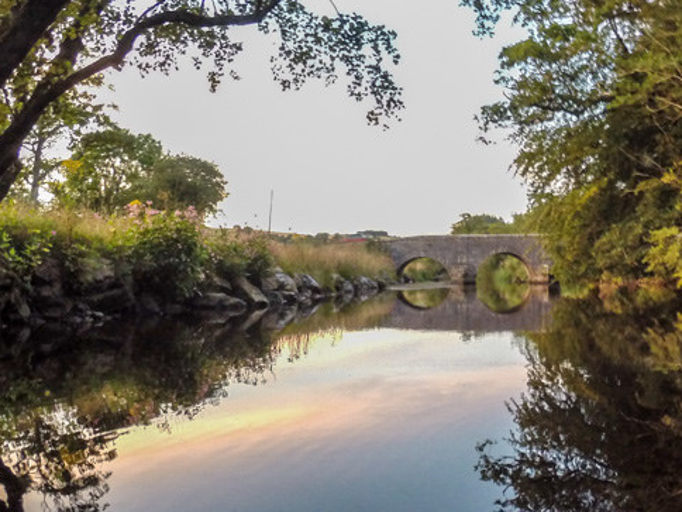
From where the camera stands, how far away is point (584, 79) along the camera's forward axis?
16.8 metres

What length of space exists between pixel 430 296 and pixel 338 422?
23.4m

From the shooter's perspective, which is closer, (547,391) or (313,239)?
(547,391)

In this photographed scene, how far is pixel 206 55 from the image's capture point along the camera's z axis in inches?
341

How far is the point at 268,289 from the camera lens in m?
19.8

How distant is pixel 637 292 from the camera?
60.9ft

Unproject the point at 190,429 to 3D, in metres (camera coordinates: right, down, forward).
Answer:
(-0.91, 1.06, 4.92)

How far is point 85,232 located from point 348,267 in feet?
58.9

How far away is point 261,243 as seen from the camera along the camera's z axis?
2170 cm

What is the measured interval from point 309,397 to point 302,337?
489cm

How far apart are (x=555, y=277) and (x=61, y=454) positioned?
17.7m

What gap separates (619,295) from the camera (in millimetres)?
18348

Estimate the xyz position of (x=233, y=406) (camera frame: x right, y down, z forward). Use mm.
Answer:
(-749, 1056, 5610)

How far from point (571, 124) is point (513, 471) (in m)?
14.8

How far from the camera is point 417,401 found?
5.81 m

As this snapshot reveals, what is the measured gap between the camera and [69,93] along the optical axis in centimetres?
935

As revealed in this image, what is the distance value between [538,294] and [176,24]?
22.5m

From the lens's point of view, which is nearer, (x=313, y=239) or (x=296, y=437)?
(x=296, y=437)

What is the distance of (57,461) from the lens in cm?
414

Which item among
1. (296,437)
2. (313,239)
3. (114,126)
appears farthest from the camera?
(313,239)

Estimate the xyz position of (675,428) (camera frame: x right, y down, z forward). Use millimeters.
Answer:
(1884, 963, 4326)

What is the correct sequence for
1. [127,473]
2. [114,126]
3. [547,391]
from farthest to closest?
[114,126] > [547,391] > [127,473]
